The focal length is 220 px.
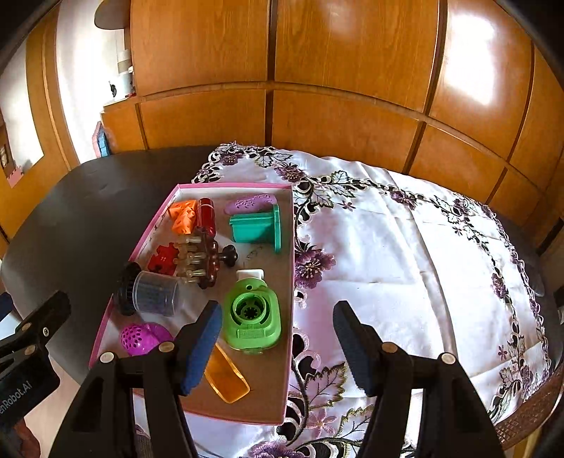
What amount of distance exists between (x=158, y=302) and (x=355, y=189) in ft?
1.194

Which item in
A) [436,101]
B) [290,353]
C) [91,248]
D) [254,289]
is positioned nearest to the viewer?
[290,353]

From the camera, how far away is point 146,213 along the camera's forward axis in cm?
31.8

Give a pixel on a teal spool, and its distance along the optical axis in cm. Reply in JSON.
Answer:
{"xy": [257, 227], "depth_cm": 25.0}

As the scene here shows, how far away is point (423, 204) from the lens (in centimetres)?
37.4

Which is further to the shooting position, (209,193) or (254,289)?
(209,193)

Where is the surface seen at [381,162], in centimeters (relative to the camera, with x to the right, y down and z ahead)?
(27.7, -22.3, 49.6)

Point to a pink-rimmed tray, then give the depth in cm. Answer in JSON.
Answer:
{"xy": [226, 186], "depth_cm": 31.8}

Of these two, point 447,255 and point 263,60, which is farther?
point 263,60

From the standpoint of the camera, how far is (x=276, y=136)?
19.42 inches

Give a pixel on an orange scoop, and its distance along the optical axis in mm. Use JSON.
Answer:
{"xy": [226, 375], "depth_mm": 154}

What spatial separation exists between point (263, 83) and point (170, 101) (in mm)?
252

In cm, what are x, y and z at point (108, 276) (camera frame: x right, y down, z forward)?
(-23.5, 4.2, 23.2)

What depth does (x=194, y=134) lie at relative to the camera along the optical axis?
0.503 meters

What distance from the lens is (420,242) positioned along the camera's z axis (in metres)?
0.298

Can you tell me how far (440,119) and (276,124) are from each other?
1.405 ft

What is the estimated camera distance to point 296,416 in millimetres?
149

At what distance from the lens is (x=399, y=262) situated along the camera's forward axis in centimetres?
26.6

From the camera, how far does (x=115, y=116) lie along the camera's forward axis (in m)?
0.463

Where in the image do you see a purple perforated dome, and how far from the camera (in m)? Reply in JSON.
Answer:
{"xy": [139, 338], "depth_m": 0.147}

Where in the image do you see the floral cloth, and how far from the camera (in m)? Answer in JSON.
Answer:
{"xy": [405, 254], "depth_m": 0.279}

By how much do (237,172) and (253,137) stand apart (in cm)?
17.6
